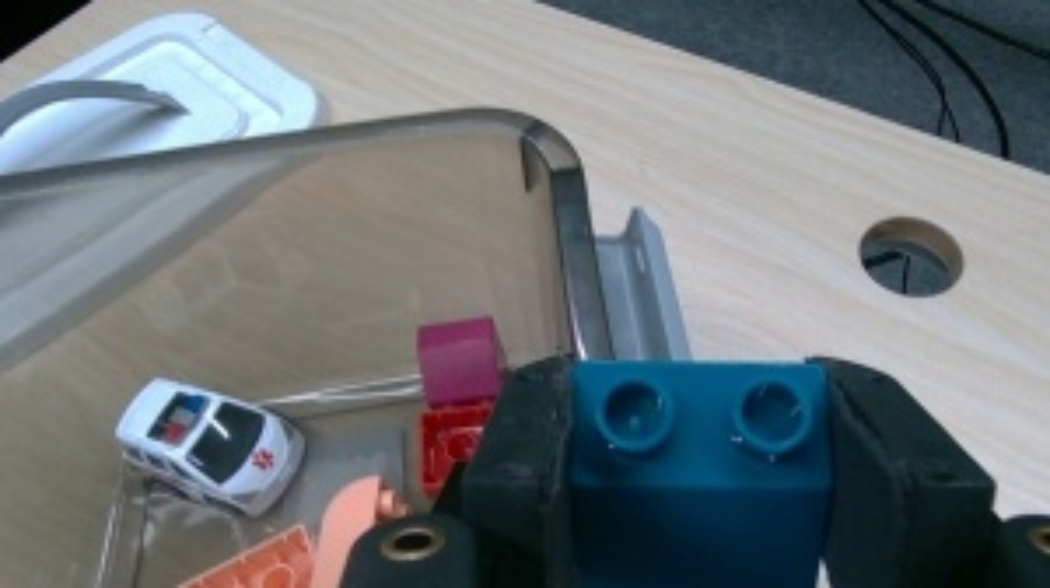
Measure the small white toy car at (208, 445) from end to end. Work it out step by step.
Actual size ≈ 6.7 cm
Opposite edges: (128, 411), (289, 480)
Size in the image = √((289 - 128)² + (480 - 411)²) = 175 px
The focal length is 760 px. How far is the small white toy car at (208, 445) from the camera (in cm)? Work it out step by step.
Distance = focal length · actual size / size in the image = 760 · 6.7 / 175 = 29.1 cm
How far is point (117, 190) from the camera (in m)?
0.245
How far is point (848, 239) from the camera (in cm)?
37.7
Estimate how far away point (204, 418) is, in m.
0.294
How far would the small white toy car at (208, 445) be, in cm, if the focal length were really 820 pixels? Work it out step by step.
Distance = focal length · actual size / size in the image = 820 · 6.7 / 175 = 31.4 cm
